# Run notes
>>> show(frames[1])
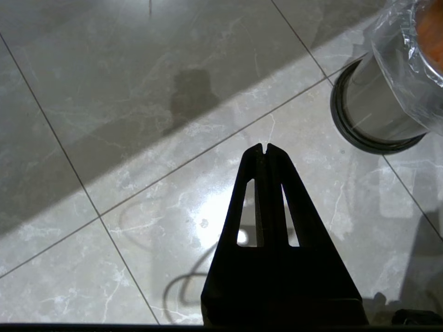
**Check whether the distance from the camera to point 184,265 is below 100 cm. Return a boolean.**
True

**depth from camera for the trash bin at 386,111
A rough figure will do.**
52 cm.

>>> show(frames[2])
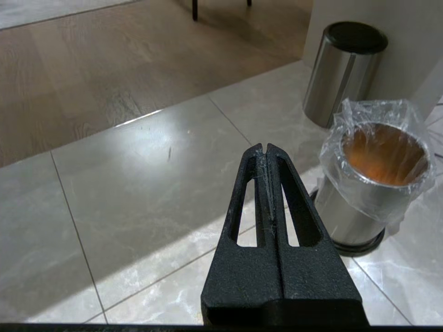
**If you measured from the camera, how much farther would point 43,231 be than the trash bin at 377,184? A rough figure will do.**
30 cm.

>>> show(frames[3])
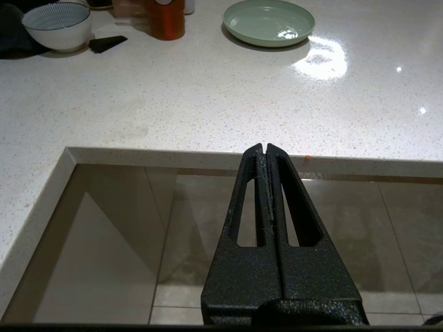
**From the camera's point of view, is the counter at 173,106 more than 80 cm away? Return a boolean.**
False

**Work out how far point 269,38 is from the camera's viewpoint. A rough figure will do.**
64 cm.

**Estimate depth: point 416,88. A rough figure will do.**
53 cm.

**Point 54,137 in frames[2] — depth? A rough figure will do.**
111 cm.

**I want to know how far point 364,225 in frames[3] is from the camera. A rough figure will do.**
130 cm.

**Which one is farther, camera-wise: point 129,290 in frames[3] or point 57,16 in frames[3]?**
Point 129,290 in frames[3].

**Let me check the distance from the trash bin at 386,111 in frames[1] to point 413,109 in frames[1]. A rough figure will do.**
11 cm.

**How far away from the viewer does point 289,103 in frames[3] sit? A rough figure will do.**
50 cm.

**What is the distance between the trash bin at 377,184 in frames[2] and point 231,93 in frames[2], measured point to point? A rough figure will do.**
82 cm.

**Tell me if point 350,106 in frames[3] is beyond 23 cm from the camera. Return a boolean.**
True

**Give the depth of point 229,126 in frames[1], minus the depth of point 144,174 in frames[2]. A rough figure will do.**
-30 cm.

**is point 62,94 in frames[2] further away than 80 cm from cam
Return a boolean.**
True

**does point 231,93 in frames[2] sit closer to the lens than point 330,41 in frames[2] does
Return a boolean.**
False

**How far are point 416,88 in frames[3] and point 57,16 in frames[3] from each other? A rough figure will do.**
68 cm.

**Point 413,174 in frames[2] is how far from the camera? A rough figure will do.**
65 cm.

